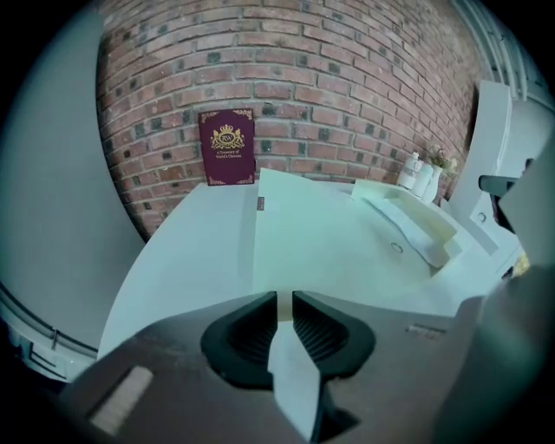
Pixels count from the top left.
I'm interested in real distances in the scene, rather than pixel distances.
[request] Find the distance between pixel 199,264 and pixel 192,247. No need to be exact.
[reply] The vector from pixel 199,264 to pixel 192,247 has a length of 4cm.
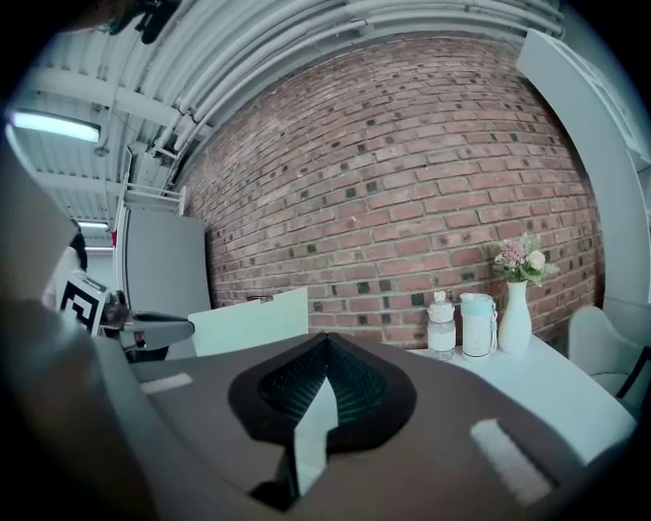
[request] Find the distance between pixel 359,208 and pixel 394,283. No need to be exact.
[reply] The vector from pixel 359,208 to pixel 394,283 has a length of 29cm.
